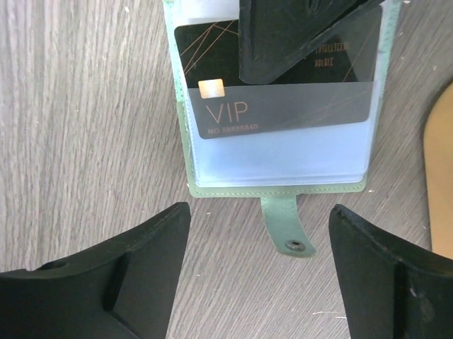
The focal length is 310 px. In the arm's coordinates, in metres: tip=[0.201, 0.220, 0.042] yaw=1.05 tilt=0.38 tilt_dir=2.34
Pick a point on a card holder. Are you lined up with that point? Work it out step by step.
Card holder: pixel (278, 188)
Going straight down, the gripper lands at: (252, 184)
Gap right in the picture ≈ 0.015 m
Gap up in the picture ≈ -0.004 m
Picture right, in the arm's axes = (cos(yaw), sin(yaw)) = (cos(1.05), sin(1.05)) = (0.498, 0.867)
Picture up, in the arm's axes = (-sin(yaw), cos(yaw)) = (-0.867, 0.498)
Move = gap right × picture right + gap up × picture up = 0.015 × (0.498, 0.867) + (-0.004) × (-0.867, 0.498) = (0.011, 0.011) m
New position = tip + move = (0.201, 0.220) + (0.011, 0.011) = (0.212, 0.231) m
Length of the move = √(0.011² + 0.011²) = 0.016 m
Lined up (within 0.02 m)? 0.016 < 0.02, so yes
